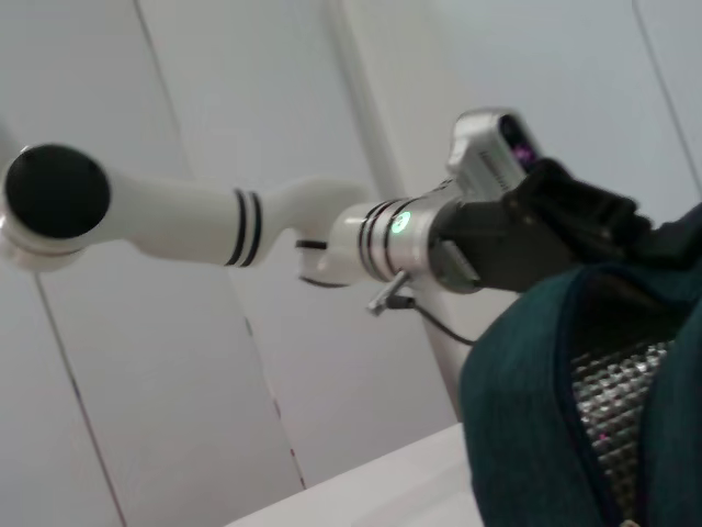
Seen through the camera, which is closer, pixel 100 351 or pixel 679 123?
pixel 679 123

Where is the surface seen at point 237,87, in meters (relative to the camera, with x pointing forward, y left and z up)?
(1.459, 0.265, 0.393)

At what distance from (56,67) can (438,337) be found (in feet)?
3.35

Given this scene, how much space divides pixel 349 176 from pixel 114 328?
0.61 metres

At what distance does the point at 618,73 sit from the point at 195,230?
0.49m

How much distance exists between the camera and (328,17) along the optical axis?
56.30 inches

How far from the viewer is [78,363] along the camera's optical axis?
145.5 centimetres

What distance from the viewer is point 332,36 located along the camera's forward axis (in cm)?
143.9

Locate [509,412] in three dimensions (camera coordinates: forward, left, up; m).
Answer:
(0.214, -0.048, -0.047)

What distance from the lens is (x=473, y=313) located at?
50.39 inches

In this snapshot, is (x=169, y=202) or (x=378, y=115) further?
(x=378, y=115)

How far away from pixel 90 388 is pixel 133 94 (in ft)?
2.12

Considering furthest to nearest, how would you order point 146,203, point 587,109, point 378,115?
point 378,115
point 587,109
point 146,203

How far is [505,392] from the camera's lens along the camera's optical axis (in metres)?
0.22

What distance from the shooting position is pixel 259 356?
59.50 inches

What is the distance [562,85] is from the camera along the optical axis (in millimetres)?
802

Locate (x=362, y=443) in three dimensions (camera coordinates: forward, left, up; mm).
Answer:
(1521, -9, -402)

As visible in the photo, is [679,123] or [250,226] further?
[679,123]

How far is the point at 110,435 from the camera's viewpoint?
1.46 metres

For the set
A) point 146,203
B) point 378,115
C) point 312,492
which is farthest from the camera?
point 378,115

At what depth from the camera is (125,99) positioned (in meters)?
1.46

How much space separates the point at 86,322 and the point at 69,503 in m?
0.39

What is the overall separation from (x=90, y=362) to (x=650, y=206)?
46.86 inches
